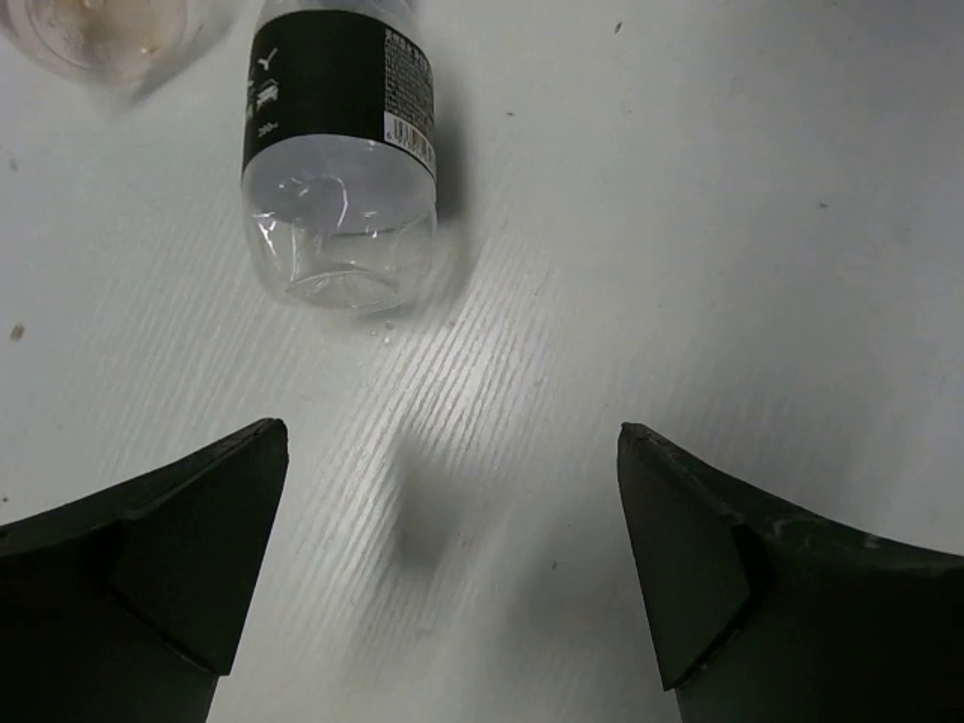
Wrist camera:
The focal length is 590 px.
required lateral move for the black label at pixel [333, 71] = Left.
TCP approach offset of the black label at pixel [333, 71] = 3.5 in.
